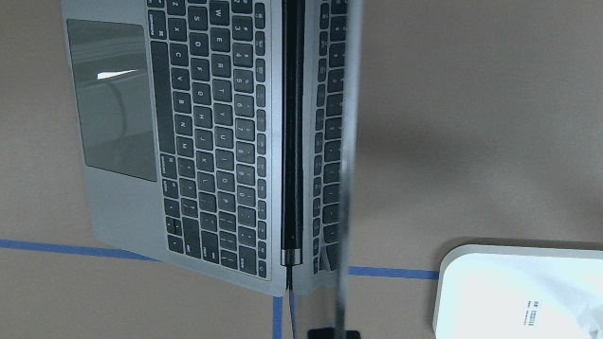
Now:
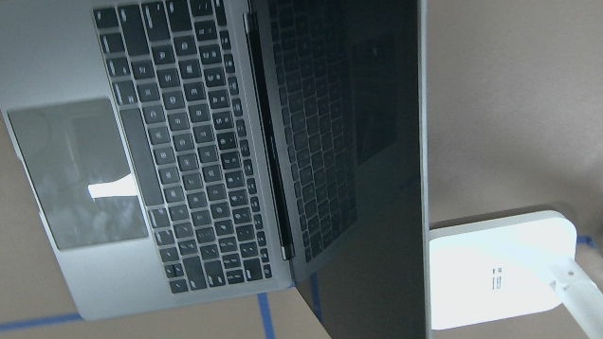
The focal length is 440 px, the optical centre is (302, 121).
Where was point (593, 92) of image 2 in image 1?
out of view
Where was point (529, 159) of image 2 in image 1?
[591, 188]
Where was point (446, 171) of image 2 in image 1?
[494, 181]
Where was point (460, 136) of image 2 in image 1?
[517, 145]
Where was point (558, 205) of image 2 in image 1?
out of view
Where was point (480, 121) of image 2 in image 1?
[543, 133]
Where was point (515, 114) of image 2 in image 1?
[584, 133]
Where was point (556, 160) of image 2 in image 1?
out of view
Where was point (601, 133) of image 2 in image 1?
out of view
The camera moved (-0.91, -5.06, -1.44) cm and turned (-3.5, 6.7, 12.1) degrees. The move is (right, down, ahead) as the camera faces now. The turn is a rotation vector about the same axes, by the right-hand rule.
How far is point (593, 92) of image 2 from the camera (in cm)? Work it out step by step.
Same point in image 1: out of view, so can't triangulate
Depth ≈ 39.3 cm
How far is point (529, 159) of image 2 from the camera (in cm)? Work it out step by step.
Same point in image 1: (591, 188)
Lens distortion: small
Without the rotation = (591, 188) rotated by (3.5, -6.7, -12.1) degrees = (526, 105)
Parallax in y = 105 - 159 = -54 px
Pixels from centre = 105 - 121 = -16 px
Depth = (focal length · move down - pixels from centre · move ahead) / parallax = (440 · (-5.06) - (-16) · (-1.44)) / (-54) = (-2226.4 - 23.04) / (-54) = -2249.44 / (-54) = 41.7 cm
